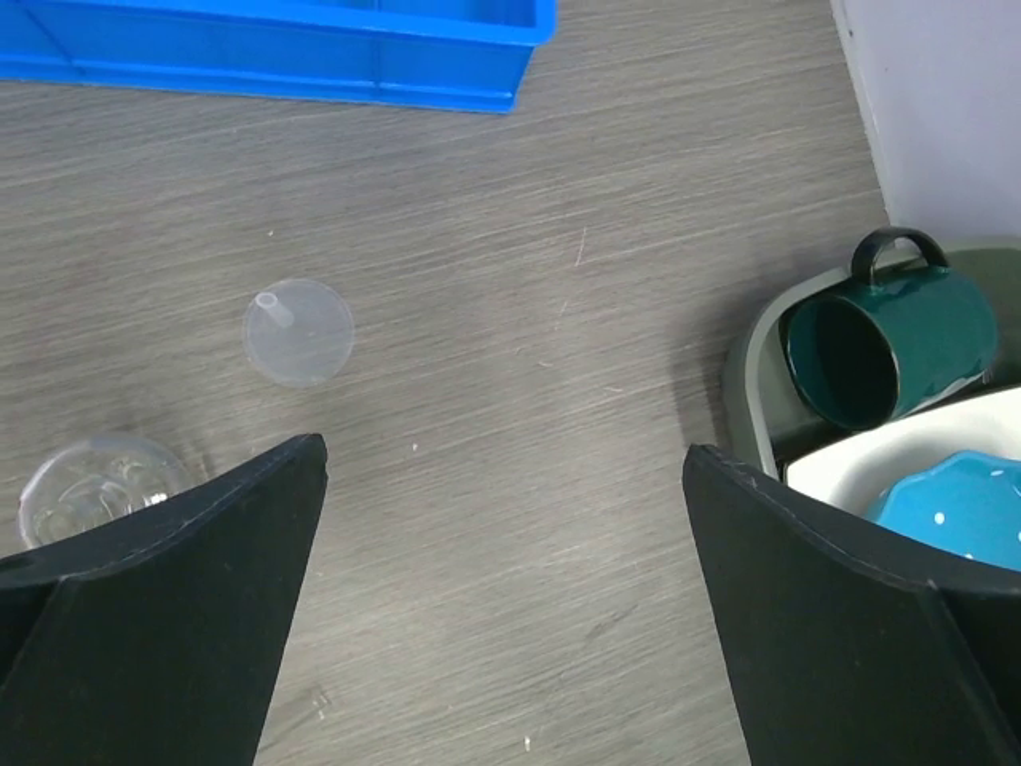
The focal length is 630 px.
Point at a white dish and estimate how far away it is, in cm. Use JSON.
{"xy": [846, 474], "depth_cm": 39.1}
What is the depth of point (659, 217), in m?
0.418
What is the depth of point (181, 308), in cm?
35.7
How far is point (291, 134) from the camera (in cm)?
37.5
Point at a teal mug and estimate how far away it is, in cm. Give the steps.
Pixel: (884, 343)
Edges: (837, 286), (941, 398)
Size in pixels = sqrt((941 - 837)^2 + (398 - 286)^2) = 153 px
Physical size: about 9.0 cm
Depth = focal length * physical size / size in pixels = 630 * 9.0 / 153 = 37.1 cm
